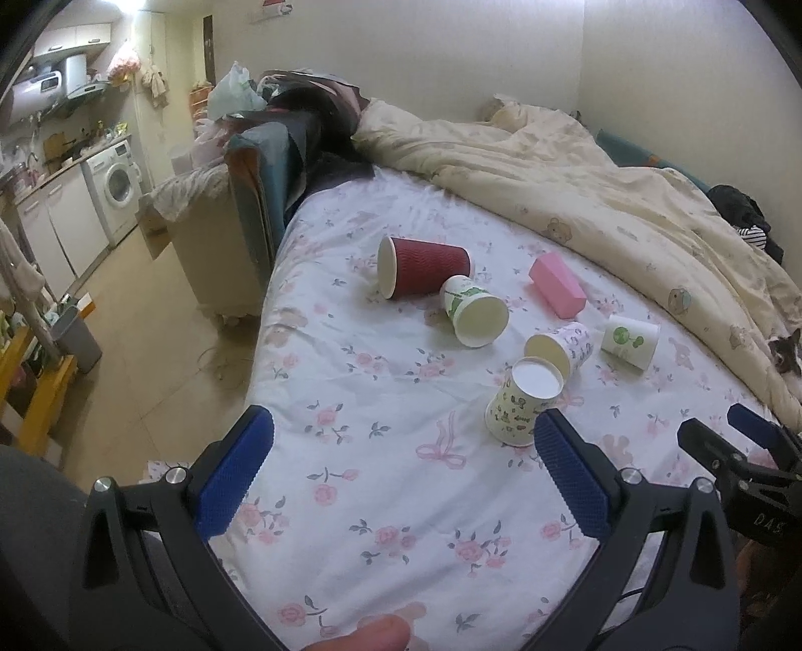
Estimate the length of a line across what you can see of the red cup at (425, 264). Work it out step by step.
Actual size ≈ 7.2 cm
Edge pixels: (425, 241), (425, 293)
Apparent size = 293 - 241 = 52 px
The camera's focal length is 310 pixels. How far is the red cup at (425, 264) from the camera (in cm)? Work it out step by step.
Depth = focal length · actual size / apparent size = 310 · 7.2 / 52 = 42.9 cm
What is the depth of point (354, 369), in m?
0.337
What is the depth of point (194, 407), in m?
0.788
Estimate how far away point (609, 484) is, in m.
0.061
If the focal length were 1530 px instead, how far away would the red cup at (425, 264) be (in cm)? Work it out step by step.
Depth = focal length · actual size / apparent size = 1530 · 7.2 / 52 = 211.8 cm
